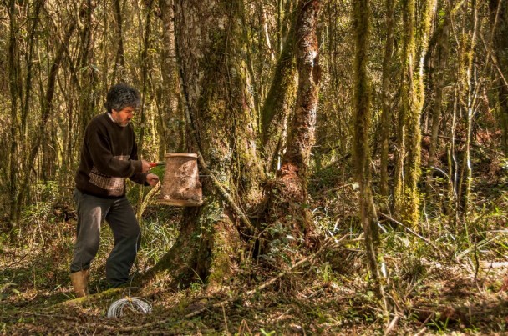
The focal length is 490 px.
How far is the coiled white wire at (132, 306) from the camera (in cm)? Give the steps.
Opposite edges: (106, 313), (151, 307)
True size: about 36.4 cm
Apparent size = sqrt((151 - 106)^2 + (313 - 307)^2) = 45 px
Distance from the camera = focal length * true size / apparent size = 490 * 36.4 / 45 = 396.4 cm
